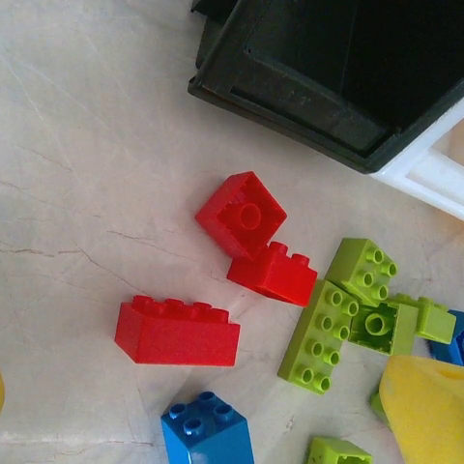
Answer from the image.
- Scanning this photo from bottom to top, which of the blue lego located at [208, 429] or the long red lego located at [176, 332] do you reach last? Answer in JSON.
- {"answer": "the long red lego"}
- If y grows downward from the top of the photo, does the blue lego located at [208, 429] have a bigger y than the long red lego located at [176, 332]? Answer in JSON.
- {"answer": "yes"}
